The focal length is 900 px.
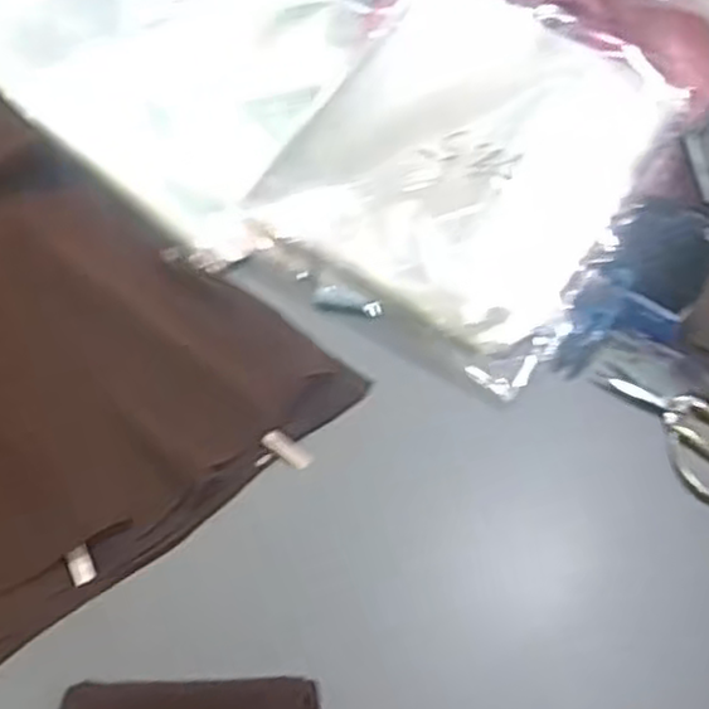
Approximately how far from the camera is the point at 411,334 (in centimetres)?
71.8

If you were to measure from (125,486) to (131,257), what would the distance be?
21.2 centimetres

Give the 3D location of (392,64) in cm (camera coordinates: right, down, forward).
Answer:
(3.6, -25.9, 85.3)

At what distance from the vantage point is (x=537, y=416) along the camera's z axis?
2.226 ft

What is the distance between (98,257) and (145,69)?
31.1 centimetres

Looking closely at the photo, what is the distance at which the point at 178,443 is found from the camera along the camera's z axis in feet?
2.167

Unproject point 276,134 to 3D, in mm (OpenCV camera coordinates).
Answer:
(-72, -205, 892)

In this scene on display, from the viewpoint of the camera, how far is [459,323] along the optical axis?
2.383 ft

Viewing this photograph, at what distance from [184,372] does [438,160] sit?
0.289 metres

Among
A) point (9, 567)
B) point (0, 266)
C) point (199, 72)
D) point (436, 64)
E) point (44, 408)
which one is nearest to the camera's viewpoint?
point (9, 567)

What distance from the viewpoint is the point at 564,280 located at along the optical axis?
740mm

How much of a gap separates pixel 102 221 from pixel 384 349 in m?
0.265

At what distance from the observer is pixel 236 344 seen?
0.711 metres

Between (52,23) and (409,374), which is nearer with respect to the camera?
(409,374)

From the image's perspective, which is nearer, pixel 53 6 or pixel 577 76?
pixel 577 76

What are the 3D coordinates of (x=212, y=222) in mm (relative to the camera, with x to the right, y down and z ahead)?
(-120, -109, 797)

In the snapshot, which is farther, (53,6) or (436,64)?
(53,6)

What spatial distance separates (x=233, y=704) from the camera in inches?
20.61

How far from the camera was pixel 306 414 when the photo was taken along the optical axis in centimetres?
67.2

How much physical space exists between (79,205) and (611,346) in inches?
18.12

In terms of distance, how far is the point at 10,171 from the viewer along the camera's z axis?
81.8 centimetres

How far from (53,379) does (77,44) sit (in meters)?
0.464

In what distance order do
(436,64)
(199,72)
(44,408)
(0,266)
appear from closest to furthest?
(44,408) < (0,266) < (436,64) < (199,72)
